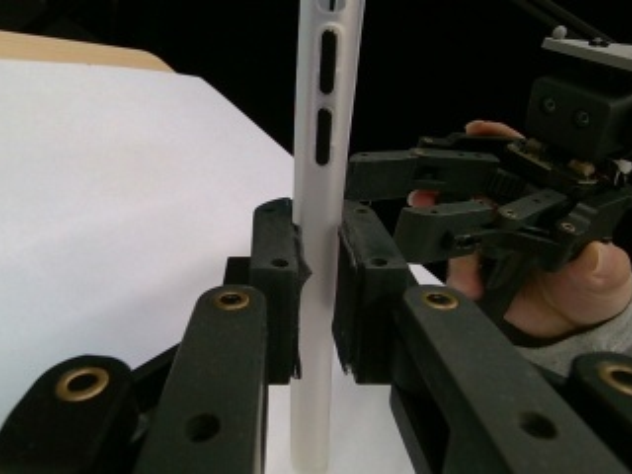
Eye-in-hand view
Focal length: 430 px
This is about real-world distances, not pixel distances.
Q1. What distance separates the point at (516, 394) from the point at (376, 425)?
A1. The distance separating the point at (516, 394) and the point at (376, 425) is roughly 0.29 m.

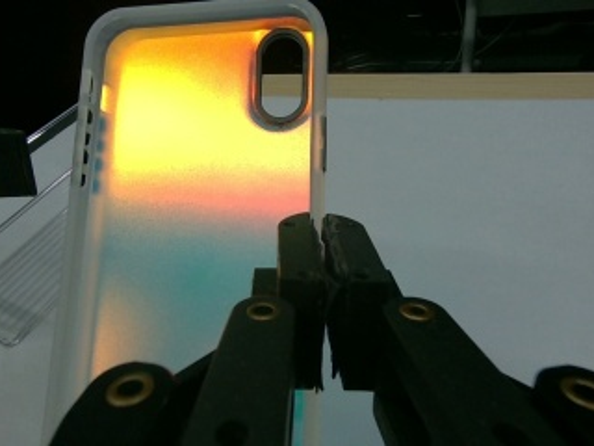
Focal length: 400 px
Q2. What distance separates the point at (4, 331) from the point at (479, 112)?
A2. The distance separating the point at (4, 331) and the point at (479, 112) is roughly 0.42 m.

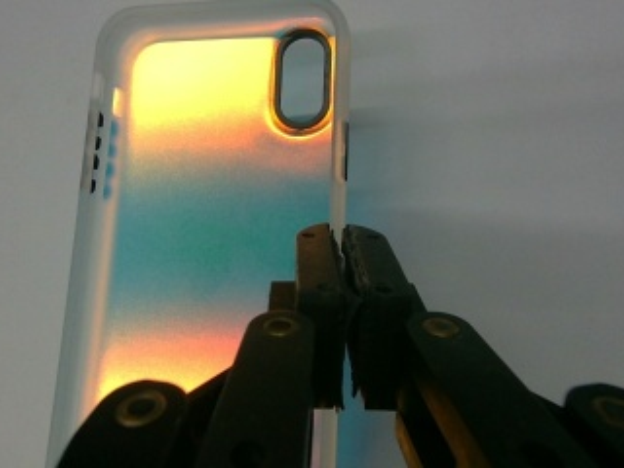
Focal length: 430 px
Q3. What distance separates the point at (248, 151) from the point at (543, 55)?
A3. The distance separating the point at (248, 151) and the point at (543, 55) is roughly 0.10 m.

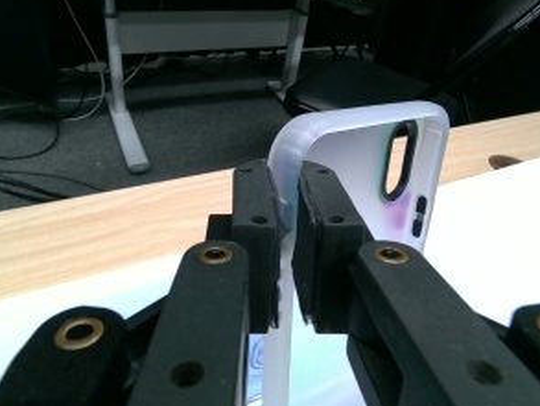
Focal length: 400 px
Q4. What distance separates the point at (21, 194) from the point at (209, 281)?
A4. The distance separating the point at (21, 194) and the point at (209, 281) is roughly 1.34 m.

